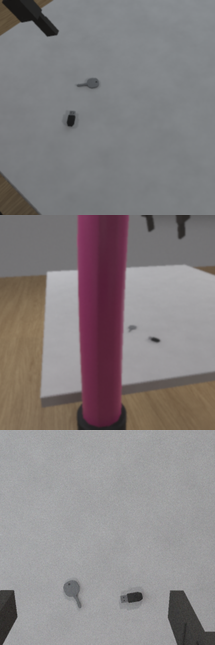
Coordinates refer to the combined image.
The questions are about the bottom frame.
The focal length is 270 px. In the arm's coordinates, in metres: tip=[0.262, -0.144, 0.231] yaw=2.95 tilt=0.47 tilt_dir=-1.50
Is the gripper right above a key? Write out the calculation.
Key: pixel (72, 591)
Going straight down, the gripper lands at: (125, 581)
Offset right in the image ≈ -0.092 m
Offset up in the image ≈ -0.016 m
Image right, in the arm's axes = (cos(yaw), sin(yaw)) = (cos(2.95), sin(2.95)) = (-0.982, 0.190)
Image up, in the arm's axes = (-sin(yaw), cos(yaw)) = (-0.190, -0.982)
Move = offset right × image right + offset up × image up = -0.092 × (-0.982, 0.190) + (-0.016) × (-0.190, -0.982) = (0.093, -0.002) m
New position = tip + move = (0.262, -0.144) + (0.093, -0.002) = (0.355, -0.146) m
Length of the move = √(0.093² + (-0.002)²) = 0.093 m
Lined up (within 0.02 m)? 0.093 ≥ 0.02, so no
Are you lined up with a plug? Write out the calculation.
Plug: pixel (131, 597)
Going straight down, the gripper lands at: (125, 581)
Offset right in the image ≈ 0.010 m
Offset up in the image ≈ -0.025 m
Image right, in the arm's axes = (cos(yaw), sin(yaw)) = (cos(2.95), sin(2.95)) = (-0.982, 0.190)
Image up, in the arm's axes = (-sin(yaw), cos(yaw)) = (-0.190, -0.982)
Move = offset right × image right + offset up × image up = 0.010 × (-0.982, 0.190) + (-0.025) × (-0.190, -0.982) = (-0.005, 0.026) m
New position = tip + move = (0.262, -0.144) + (-0.005, 0.026) = (0.257, -0.118) m
Length of the move = √((-0.005)² + 0.026²) = 0.026 m
Lined up (within 0.02 m)? 0.026 ≥ 0.02, so no
